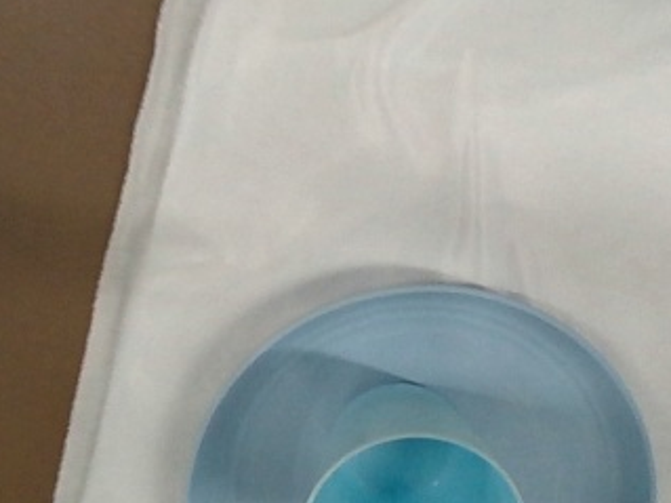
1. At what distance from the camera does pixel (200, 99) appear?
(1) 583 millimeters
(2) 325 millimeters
(2)
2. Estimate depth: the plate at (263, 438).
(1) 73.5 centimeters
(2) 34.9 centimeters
(2)
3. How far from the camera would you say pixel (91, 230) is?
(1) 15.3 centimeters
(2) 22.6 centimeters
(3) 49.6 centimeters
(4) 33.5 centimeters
(4)
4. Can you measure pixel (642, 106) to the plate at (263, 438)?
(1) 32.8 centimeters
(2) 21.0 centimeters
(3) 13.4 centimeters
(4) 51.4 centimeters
(2)
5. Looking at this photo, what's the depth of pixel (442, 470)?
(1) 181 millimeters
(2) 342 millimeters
(2)
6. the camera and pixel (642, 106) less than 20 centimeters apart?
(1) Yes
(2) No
(2)
